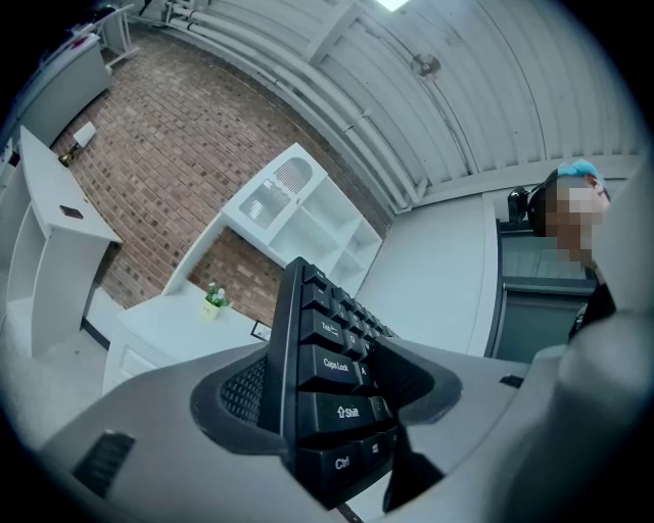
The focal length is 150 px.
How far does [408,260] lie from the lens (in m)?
1.377

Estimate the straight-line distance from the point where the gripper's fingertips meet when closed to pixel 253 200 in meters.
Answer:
0.845

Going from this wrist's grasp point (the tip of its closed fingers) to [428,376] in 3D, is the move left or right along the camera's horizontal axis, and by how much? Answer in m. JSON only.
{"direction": "right", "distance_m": 0.040}

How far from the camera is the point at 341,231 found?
1.212m

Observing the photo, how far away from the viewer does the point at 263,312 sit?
106.6cm

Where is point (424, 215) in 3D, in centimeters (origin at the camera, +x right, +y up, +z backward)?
(111.4, 54.0, -155.0)

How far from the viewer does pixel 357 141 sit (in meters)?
1.184

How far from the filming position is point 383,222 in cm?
177.9

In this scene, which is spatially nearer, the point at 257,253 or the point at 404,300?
the point at 257,253

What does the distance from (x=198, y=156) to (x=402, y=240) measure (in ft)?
6.522

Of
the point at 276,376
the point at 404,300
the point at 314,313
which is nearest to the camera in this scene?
the point at 276,376

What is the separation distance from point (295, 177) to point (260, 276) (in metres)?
0.718

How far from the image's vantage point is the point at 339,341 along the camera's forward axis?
97 millimetres

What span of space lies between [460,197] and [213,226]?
2187mm

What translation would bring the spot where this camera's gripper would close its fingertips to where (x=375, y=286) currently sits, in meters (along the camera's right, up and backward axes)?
(0.473, -0.189, -1.368)

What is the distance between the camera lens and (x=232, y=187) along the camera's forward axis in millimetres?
940

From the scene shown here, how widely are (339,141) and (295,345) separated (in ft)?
5.661

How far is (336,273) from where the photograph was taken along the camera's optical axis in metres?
1.328

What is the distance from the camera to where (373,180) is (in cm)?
148.2

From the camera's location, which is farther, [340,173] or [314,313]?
[340,173]

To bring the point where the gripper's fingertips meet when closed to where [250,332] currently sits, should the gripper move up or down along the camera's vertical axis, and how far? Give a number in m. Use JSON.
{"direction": "down", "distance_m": 0.419}

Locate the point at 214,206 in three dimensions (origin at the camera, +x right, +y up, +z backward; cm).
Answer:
(-77.1, 37.9, -88.3)

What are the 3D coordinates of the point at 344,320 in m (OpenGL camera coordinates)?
(0.014, -0.044, -0.112)

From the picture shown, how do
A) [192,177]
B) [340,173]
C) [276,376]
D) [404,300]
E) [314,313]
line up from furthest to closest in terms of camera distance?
1. [340,173]
2. [404,300]
3. [192,177]
4. [314,313]
5. [276,376]

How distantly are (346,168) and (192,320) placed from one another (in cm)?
180.8

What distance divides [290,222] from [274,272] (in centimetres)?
39.2

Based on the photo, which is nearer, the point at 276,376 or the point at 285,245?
the point at 276,376
